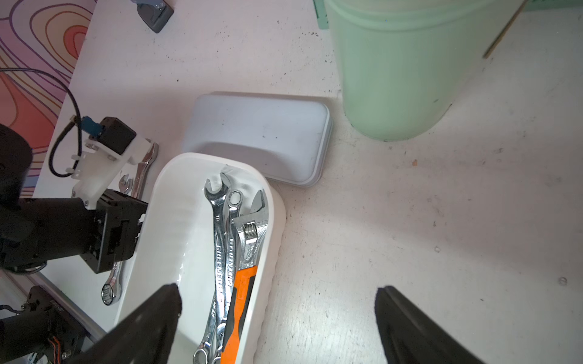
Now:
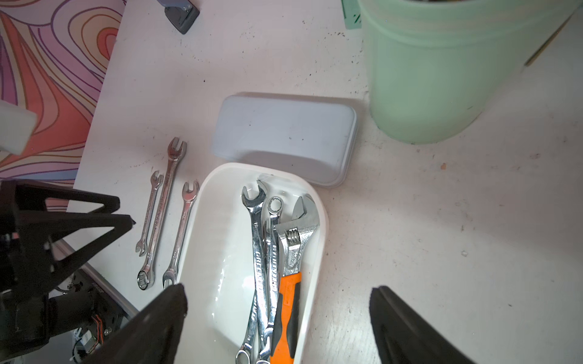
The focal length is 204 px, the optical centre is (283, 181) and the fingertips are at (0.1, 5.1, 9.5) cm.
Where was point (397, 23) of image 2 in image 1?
[356, 3]
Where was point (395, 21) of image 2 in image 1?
[354, 1]
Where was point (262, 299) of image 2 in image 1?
[221, 294]
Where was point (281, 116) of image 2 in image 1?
[254, 114]
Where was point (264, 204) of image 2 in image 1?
[226, 197]
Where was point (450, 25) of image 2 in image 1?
[408, 5]
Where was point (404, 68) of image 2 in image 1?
[368, 55]
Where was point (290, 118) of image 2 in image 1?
[264, 116]
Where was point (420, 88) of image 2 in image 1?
[386, 78]
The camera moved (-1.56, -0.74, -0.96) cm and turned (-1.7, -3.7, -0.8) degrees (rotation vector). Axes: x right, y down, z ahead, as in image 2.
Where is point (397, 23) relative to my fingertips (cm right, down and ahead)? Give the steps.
In image 1: (356, 3)
Lens distortion: small
With the camera's turn undone = (356, 3) rotated by (1.7, 3.7, 0.8) degrees = (376, -12)
Shift in y = -12 − 23 = -35 px
Pixels from centre = -12 − 181 = -193 px
Depth = (focal length × move down − pixels from centre × move ahead) / shift = (204 × (-0.74) − (-193) × (-0.96)) / (-35) = (-150.96 − 185.28) / (-35) = -336.24 / (-35) = 9.6 cm
Right of the camera ≈ 5.4 cm
Down from the camera ≈ -7.0 cm
From the fingertips = (right, down, depth) − fingertips = (5.4, -7.0, 9.6) − (0.1, 5.1, 9.5) = (5.3, -12.1, 0.1) cm
Between the fingers? no
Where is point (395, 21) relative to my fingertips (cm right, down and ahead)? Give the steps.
In image 1: (354, 1)
Lens distortion: small
With the camera's turn undone = (354, 1) rotated by (1.7, 3.7, 0.8) degrees = (374, -14)
Shift in y = -14 − 21 = -35 px
Pixels from centre = -14 − 181 = -195 px
Depth = (focal length × move down − pixels from centre × move ahead) / shift = (204 × (-0.74) − (-195) × (-0.96)) / (-35) = (-150.96 − 187.2) / (-35) = -338.16 / (-35) = 9.7 cm
Right of the camera ≈ 5.3 cm
Down from the camera ≈ -7.1 cm
From the fingertips = (right, down, depth) − fingertips = (5.3, -7.1, 9.7) − (0.1, 5.1, 9.5) = (5.2, -12.2, 0.2) cm
Between the fingers? no
